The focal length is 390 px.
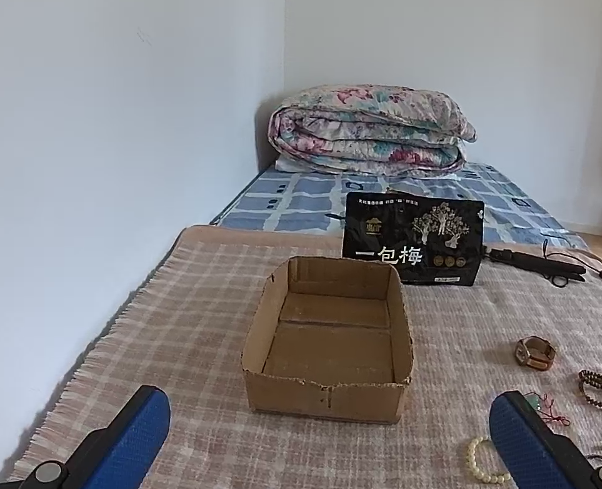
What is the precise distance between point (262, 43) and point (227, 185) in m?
0.610

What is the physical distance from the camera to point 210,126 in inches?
36.19

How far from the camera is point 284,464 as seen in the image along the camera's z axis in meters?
0.326

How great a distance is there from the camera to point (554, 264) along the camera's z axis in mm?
659

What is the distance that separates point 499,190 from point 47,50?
1.423 m

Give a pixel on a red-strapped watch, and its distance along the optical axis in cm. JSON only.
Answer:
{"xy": [536, 353], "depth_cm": 45.2}

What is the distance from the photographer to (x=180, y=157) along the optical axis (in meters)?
0.771

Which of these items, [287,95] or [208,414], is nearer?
[208,414]

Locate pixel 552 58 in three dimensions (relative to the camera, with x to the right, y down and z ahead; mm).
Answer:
(1237, -982, 1476)

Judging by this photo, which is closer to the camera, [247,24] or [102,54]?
[102,54]

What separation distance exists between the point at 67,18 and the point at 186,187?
49.3 cm

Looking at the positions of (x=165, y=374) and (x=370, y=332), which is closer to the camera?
(x=165, y=374)

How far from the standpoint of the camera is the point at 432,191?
123.2cm

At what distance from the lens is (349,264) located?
1.895 feet

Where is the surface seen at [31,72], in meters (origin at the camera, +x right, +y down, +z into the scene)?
(-0.309, -0.204, 0.329)

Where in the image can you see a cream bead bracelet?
(484, 459)

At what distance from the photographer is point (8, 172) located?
324 millimetres

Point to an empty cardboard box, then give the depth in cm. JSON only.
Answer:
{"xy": [329, 344], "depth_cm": 48.6}

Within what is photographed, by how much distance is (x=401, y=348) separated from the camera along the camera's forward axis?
1.401 ft

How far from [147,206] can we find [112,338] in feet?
0.847
